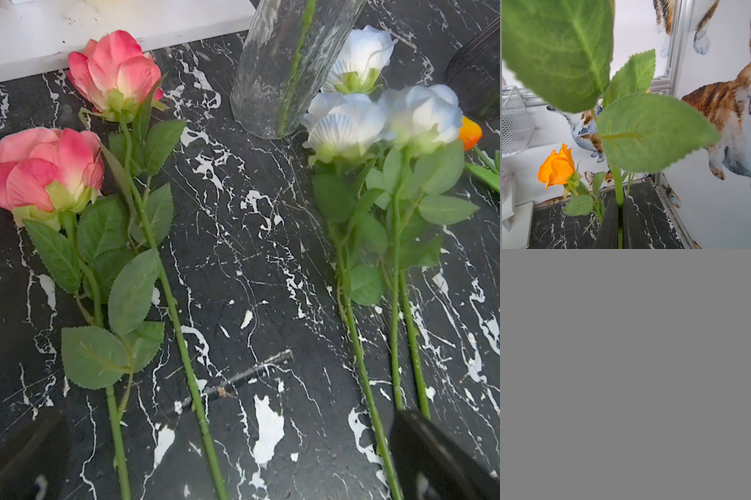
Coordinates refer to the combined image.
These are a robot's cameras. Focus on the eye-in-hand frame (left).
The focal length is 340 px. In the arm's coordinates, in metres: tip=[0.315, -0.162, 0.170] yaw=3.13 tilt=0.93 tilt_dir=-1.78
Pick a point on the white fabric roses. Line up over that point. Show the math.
White fabric roses: pixel (341, 128)
Spot straight below the gripper: (173, 416)
Error right in the picture: about 0.128 m
Error up in the picture: about 0.217 m
Picture right, in the arm's axes = (cos(yaw), sin(yaw)) = (cos(3.13), sin(3.13)) = (-1.000, 0.012)
Picture up, in the arm's axes = (-sin(yaw), cos(yaw)) = (-0.012, -1.000)
Move = error right * picture right + error up * picture up = 0.128 * (-1.000, 0.012) + 0.217 * (-0.012, -1.000) = (-0.131, -0.215) m
New position = tip + move = (0.315, -0.162) + (-0.131, -0.215) = (0.184, -0.377) m
Length of the move = sqrt((-0.131)^2 + (-0.215)^2) = 0.252 m
Lined up before the move (within 0.02 m)? 0.252 >= 0.02, so no
